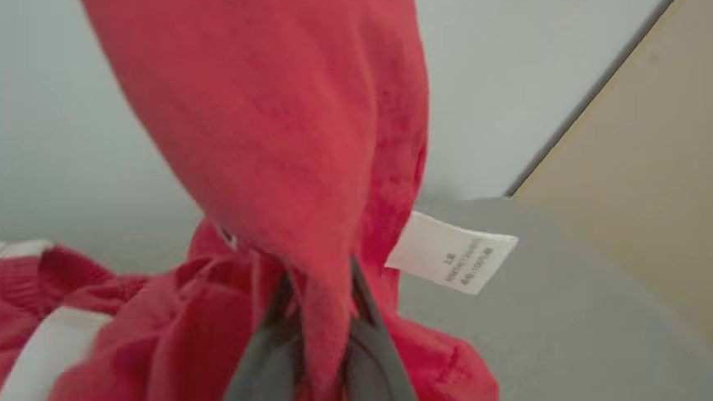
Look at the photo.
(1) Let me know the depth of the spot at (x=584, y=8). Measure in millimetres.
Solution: 548
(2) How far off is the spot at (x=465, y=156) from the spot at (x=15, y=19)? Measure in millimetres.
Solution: 566
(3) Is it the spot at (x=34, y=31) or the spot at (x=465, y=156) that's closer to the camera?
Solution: spot at (x=34, y=31)
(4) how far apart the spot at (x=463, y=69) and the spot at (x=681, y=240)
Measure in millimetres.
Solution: 581
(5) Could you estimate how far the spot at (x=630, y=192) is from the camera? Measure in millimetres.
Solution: 811
